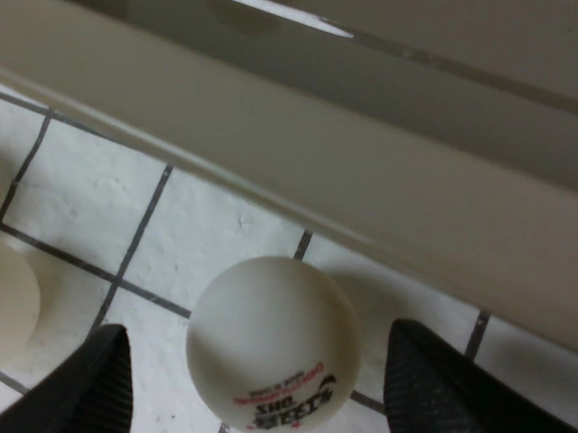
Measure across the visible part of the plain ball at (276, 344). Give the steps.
Physical span ≈ 3.6 cm
Edge pixels: (186, 344), (358, 344)
Apparent span = 358 - 186 = 172 px
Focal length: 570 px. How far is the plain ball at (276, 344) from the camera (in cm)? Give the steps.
Distance = focal length · physical span / apparent span = 570 · 3.6 / 172 = 11.9 cm
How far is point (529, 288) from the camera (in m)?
0.058
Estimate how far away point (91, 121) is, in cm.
7.7
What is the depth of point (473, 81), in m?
0.152
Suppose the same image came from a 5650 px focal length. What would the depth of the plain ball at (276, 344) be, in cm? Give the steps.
Distance = focal length · physical span / apparent span = 5650 · 3.6 / 172 = 118.3 cm
